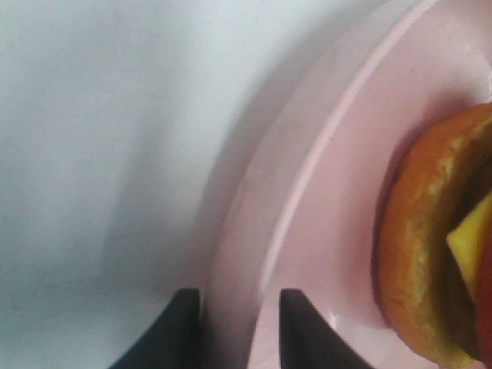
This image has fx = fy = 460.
[request] How far must you still advance to be level with the pink plate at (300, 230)? Report lengths in millimeters. A rough figure will do. Reply in plain English.
[reply] Looks like 29 millimetres.
[request] The burger: offset from the fingertips, in the hand frame? Report lengths in millimeters. A rough figure will do. Reply in plain English.
[reply] That's 65 millimetres to the right, 12 millimetres up and 23 millimetres forward.
[request] Need the left-right offset of the pink plate wrt the fingertips. Report lengths in millimeters. A rough figure will do. Reply in plain English.
[reply] 19 millimetres to the right, more or less.
